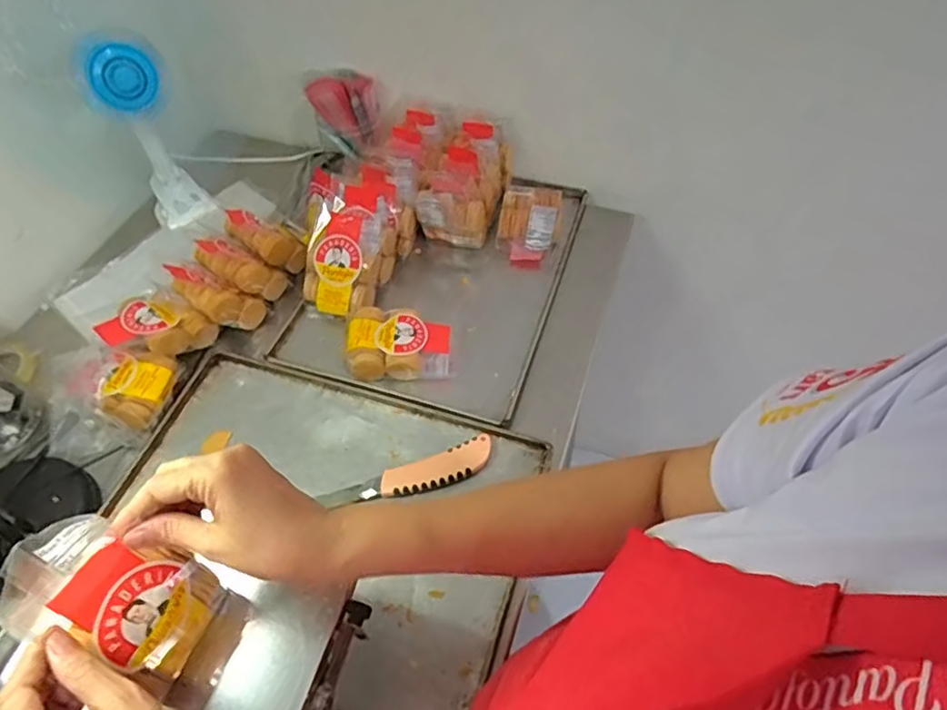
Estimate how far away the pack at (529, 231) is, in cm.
85.4
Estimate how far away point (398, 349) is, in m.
0.716
